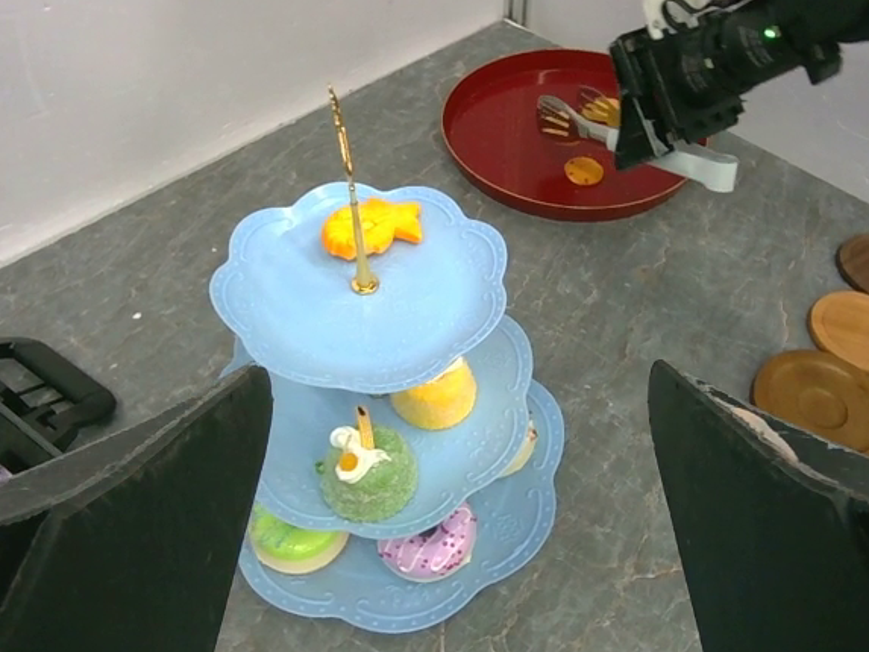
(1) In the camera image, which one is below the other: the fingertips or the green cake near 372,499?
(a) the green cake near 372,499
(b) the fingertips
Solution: a
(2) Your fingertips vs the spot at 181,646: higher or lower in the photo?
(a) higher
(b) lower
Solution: a
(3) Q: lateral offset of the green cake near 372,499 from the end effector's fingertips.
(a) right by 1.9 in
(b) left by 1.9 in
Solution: b
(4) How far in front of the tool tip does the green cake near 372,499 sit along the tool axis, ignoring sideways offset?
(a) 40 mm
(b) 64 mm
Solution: b
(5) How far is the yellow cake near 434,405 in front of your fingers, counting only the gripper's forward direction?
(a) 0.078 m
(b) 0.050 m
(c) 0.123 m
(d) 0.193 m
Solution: c
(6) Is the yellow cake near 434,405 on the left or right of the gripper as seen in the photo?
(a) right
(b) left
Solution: b
